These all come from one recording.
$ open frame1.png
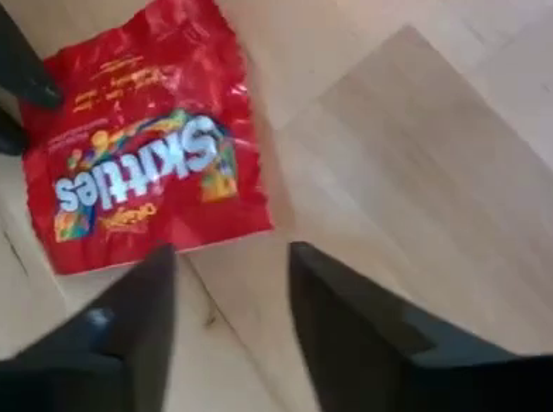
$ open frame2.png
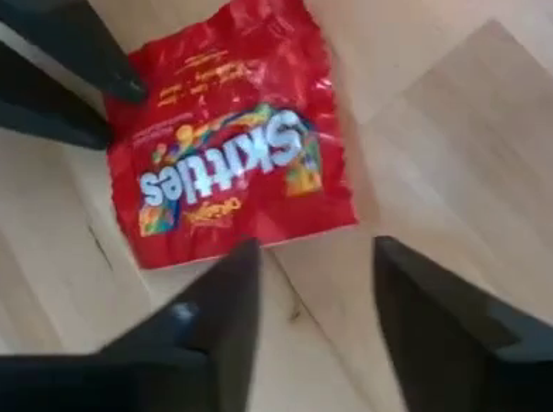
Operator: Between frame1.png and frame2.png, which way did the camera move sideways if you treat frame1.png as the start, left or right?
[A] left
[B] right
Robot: A
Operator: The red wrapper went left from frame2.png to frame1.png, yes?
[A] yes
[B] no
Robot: A
